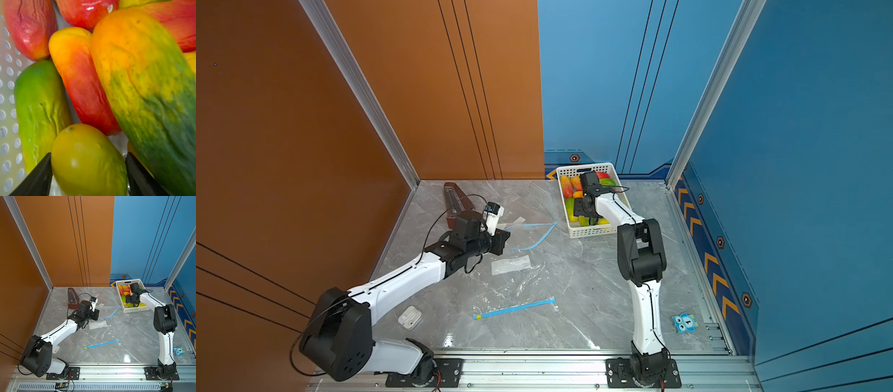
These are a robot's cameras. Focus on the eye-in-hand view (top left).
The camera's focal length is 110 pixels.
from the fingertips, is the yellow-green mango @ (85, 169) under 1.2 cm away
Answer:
no
